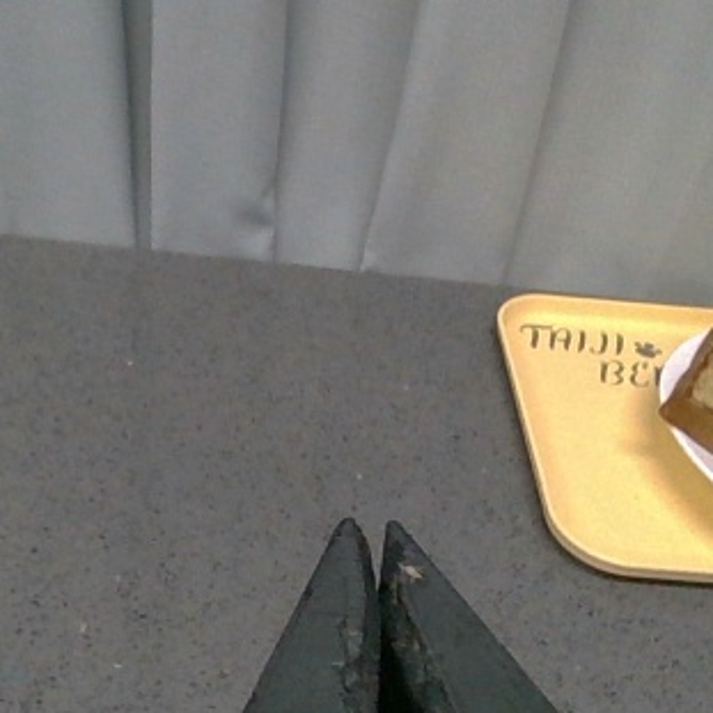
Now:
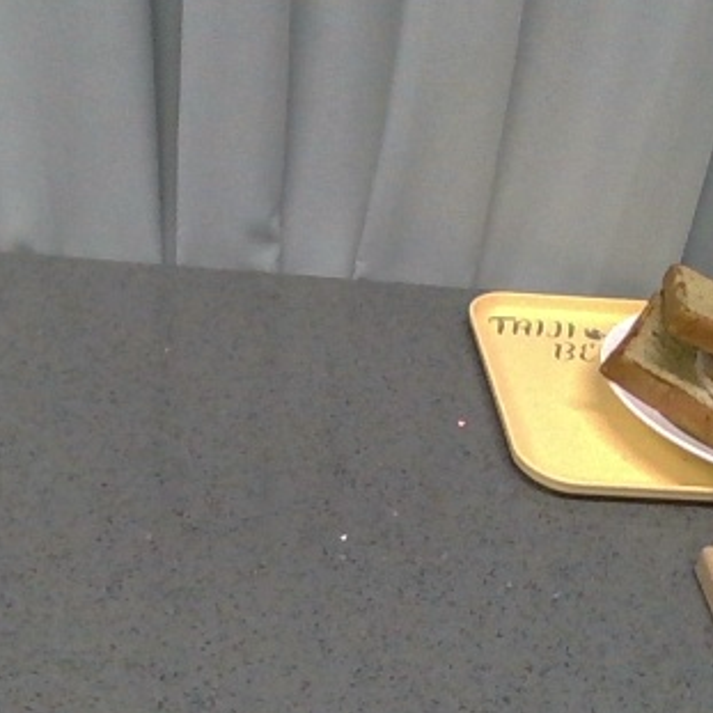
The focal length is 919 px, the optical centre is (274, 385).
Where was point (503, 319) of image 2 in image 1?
[537, 328]
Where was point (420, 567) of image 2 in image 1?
hidden
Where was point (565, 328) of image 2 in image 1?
[612, 342]
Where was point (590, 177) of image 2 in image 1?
[651, 159]
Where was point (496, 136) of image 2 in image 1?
[538, 107]
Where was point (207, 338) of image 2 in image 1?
[180, 347]
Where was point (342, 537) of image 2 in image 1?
hidden
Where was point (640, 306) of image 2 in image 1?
[708, 319]
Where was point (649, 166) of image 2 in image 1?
out of view
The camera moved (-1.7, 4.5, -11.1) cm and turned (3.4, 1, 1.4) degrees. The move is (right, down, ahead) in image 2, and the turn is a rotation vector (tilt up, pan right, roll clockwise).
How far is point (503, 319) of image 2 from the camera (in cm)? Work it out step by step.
Same point in image 1: (537, 328)
Lens distortion: small
Corrected for the turn = (537, 328) rotated by (-3.4, -1, -1.4) degrees = (518, 377)
Shift in y = 377 - 319 = 58 px
Pixels from centre = 377 - 385 = -8 px
Depth = (focal length * move down - pixels from centre * move ahead) / shift = (919 * 4.5 - (-8) * (-11.1)) / 58 = (4135.5 - 88.8) / 58 = 4046.7 / 58 = 69.8 cm
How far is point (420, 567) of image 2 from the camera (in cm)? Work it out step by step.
Same point in image 1: hidden, so can't triangulate
Depth by eye: about 46.8 cm
